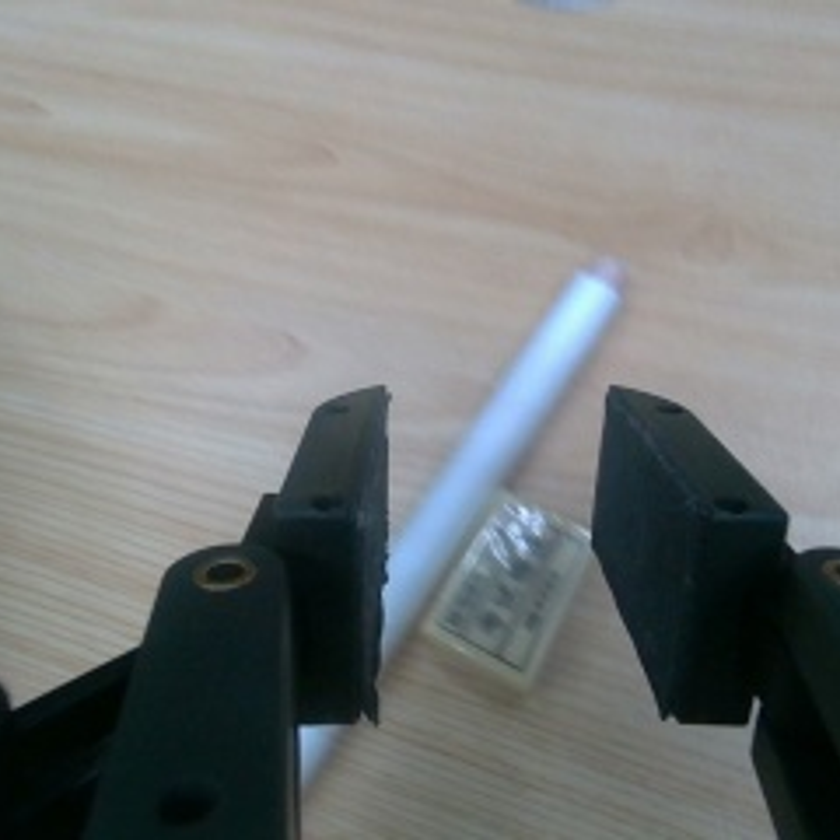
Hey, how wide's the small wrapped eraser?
22 mm
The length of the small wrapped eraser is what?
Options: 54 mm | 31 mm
31 mm
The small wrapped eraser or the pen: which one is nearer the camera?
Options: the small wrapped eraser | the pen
the small wrapped eraser
